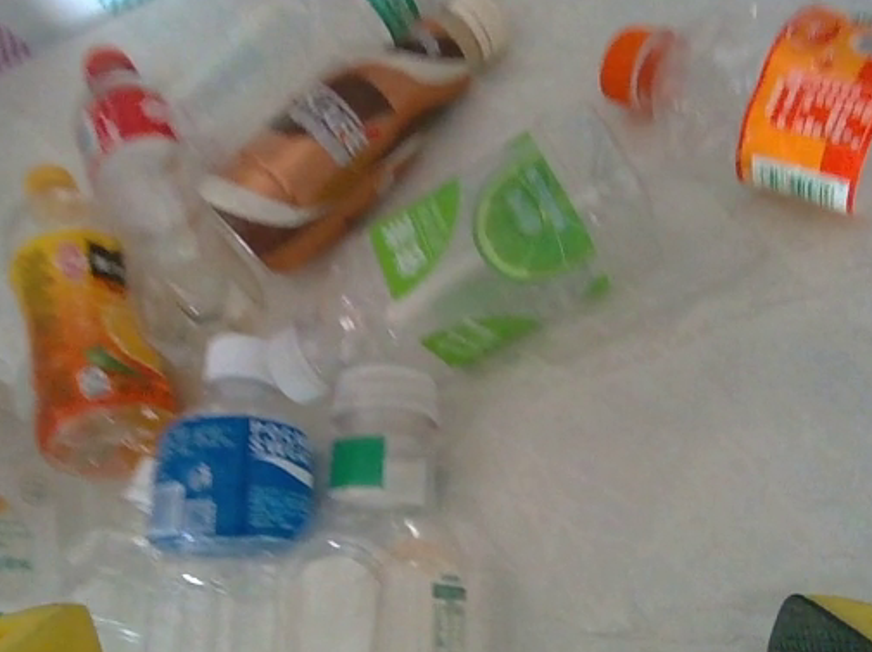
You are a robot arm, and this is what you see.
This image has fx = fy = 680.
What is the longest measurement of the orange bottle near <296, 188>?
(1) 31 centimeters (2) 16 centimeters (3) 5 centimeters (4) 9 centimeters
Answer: (2) 16 centimeters
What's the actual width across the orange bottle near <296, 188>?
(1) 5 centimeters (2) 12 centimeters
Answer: (1) 5 centimeters
